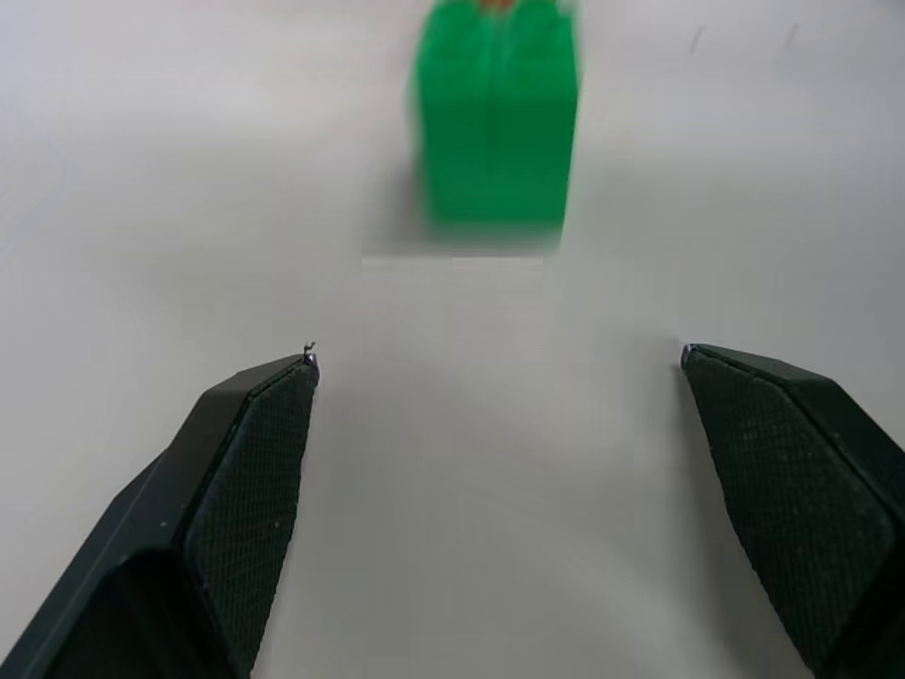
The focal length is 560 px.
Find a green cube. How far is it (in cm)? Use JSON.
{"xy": [498, 113], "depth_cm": 10.4}
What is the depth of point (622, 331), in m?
0.11
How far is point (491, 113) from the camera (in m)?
0.10
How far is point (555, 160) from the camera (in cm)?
11.1
